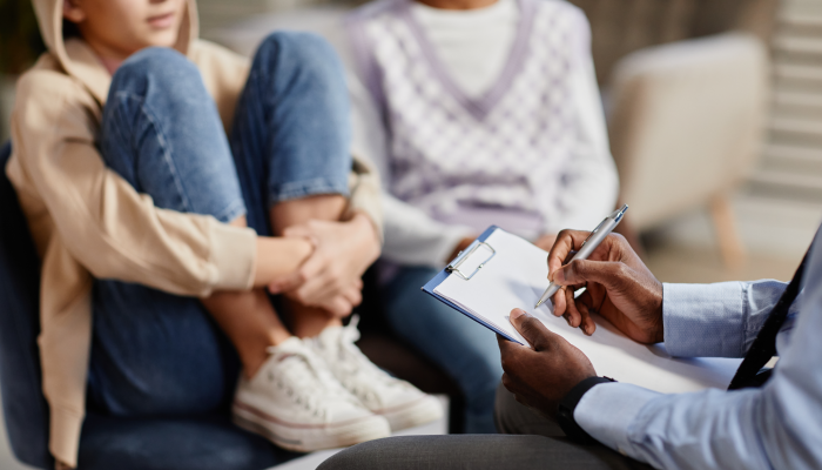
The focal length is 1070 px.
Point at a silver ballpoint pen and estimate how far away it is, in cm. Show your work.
Position in the image: (588, 246)
Edge pixels: (534, 307), (626, 205)
Size in pixels = sqrt((626 - 534)**2 + (307 - 205)**2) = 137 px
True size ~ 12.8 cm
Depth = focal length * true size / size in pixels = 1070 * 12.8 / 137 = 100.0 cm
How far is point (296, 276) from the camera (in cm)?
119.4
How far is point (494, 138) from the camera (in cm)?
153.3
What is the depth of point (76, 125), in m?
1.149
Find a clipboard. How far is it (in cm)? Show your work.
Position in the image: (526, 284)
Edge pixels: (449, 263), (723, 388)
Size in pixels = sqrt((723 - 449)**2 + (388 - 263)**2) = 301 px
True size ~ 28.2 cm
Depth = focal length * true size / size in pixels = 1070 * 28.2 / 301 = 100.2 cm
